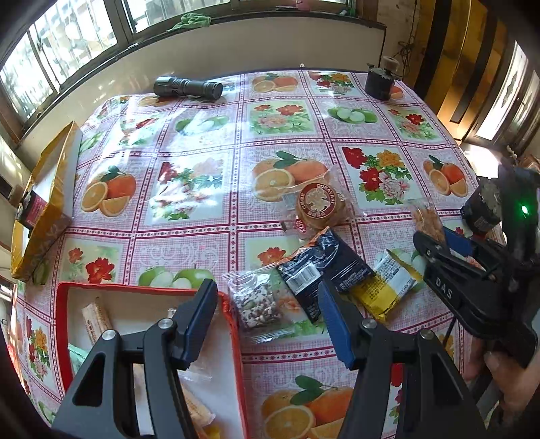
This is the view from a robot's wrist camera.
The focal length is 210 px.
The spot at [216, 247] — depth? The camera is 0.195 m from the spot at [216, 247].
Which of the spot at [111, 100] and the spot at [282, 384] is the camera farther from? I'd go with the spot at [111, 100].
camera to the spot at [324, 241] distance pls I'd say 0.171 m.
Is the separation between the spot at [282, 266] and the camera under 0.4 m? Yes.
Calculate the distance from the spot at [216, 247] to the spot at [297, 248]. About 0.077 m.
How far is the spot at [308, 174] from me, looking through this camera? Roughly 0.227 m.
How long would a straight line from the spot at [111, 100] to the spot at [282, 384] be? They're about 0.603 m apart.
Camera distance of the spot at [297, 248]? About 0.191 m.
